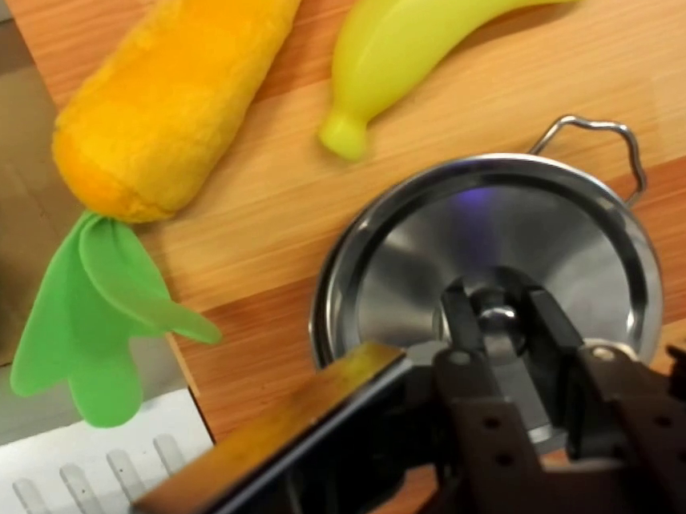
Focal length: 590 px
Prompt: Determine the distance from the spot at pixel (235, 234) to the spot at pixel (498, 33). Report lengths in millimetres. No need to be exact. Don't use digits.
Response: one hundred eight millimetres

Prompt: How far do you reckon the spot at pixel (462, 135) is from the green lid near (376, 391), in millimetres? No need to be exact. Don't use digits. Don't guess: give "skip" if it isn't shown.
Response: skip

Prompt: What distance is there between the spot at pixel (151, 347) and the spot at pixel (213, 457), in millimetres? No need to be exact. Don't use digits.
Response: one hundred thirty-six millimetres

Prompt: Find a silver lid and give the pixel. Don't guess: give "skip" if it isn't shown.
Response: (486, 237)

